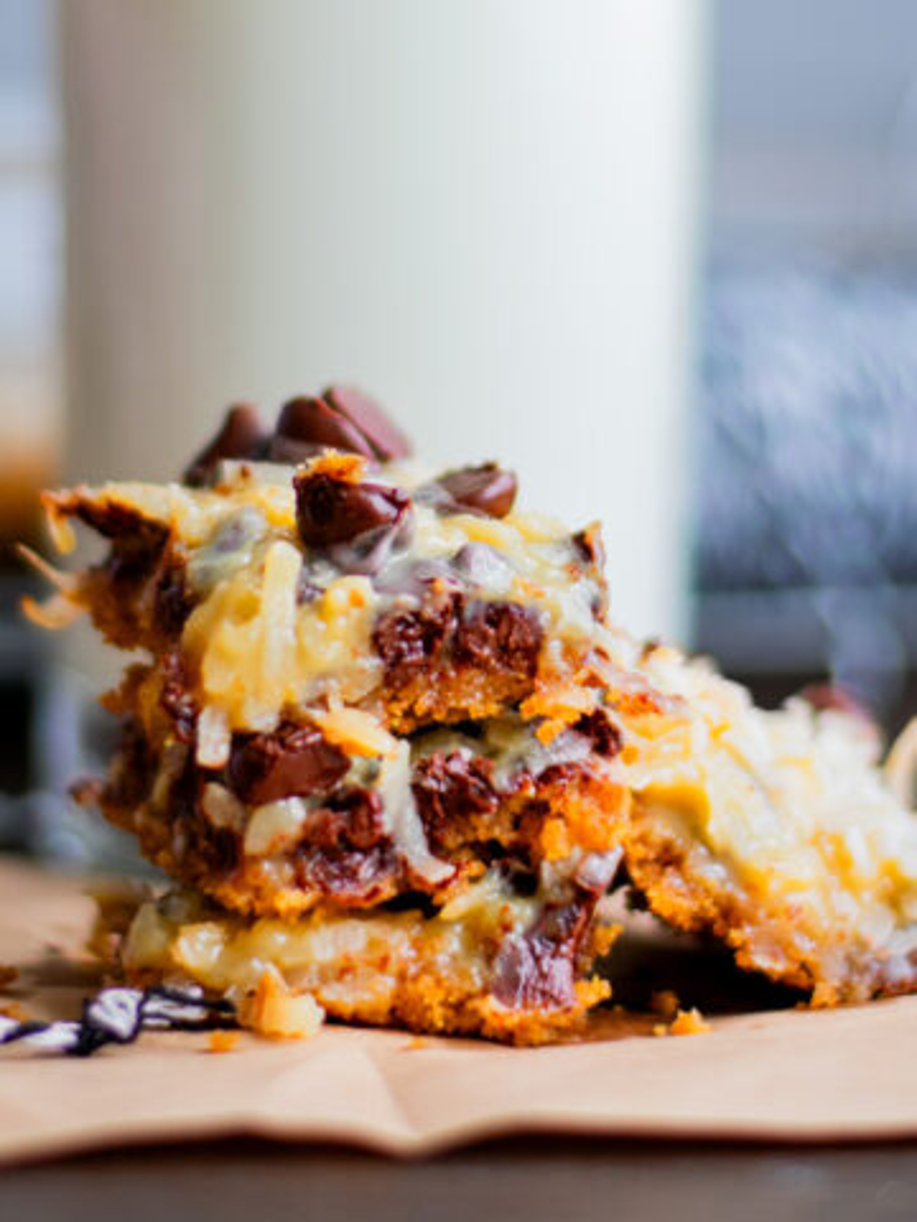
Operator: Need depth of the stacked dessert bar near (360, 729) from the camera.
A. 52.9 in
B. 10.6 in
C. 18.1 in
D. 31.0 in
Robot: B
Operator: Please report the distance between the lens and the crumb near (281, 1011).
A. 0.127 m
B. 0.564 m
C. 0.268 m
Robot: C
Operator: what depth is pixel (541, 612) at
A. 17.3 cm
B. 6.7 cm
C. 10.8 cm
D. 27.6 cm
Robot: D
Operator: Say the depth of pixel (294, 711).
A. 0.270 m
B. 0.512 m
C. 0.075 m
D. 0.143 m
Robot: A
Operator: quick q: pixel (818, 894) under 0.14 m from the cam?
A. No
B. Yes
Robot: A
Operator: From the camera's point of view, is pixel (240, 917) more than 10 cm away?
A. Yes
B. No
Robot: A
